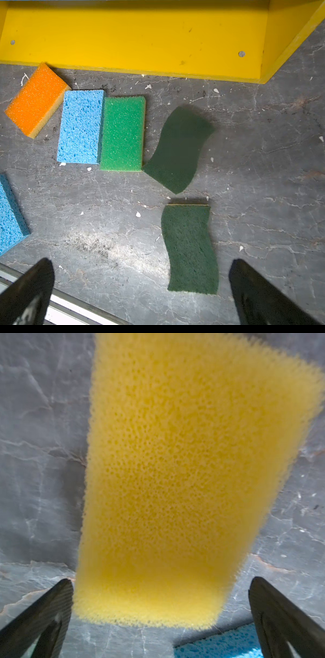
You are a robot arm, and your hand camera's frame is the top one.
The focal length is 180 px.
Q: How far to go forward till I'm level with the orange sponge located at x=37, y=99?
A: 0.284 m
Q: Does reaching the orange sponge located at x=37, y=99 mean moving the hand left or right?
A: Left
